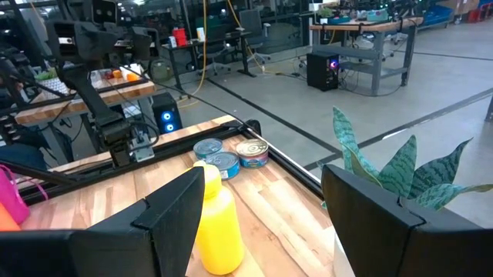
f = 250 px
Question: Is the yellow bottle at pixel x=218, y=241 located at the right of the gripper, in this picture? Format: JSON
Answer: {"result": false}

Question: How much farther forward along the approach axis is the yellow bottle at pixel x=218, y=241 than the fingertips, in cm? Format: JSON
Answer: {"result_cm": 18.9}

